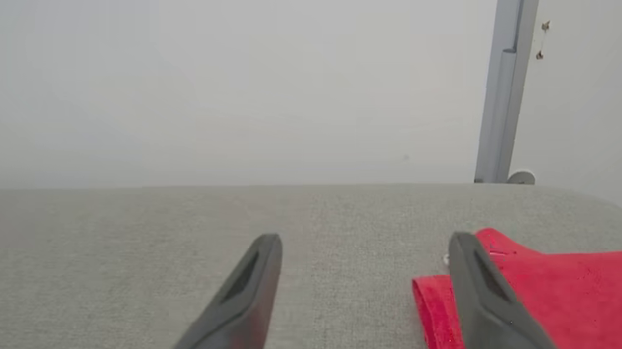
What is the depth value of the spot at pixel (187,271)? 0.320 m
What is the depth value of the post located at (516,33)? 0.544 m
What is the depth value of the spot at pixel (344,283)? 0.294 m
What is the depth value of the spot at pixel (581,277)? 0.224 m
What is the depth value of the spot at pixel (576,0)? 0.526 m
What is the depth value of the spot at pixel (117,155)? 0.623 m
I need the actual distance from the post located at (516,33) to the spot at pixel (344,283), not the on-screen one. 0.451 m
